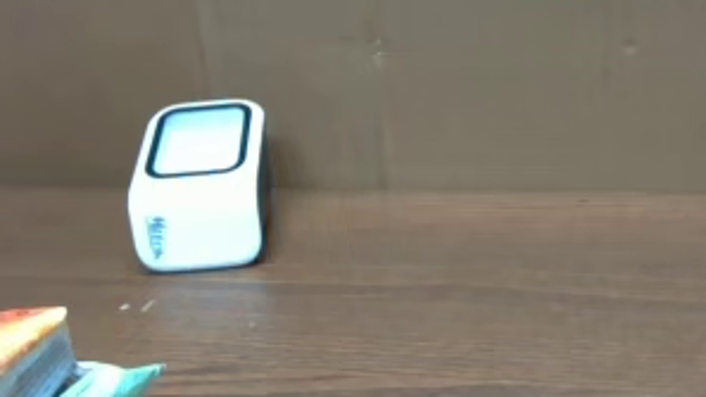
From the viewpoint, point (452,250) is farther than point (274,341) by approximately 84 millimetres.
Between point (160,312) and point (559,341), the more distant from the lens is point (160,312).
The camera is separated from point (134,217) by 545 millimetres.
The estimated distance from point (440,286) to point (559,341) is 97 millimetres.
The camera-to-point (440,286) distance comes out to 504 millimetres.
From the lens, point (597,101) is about 583 millimetres away.
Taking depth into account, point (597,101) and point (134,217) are 351 millimetres apart.
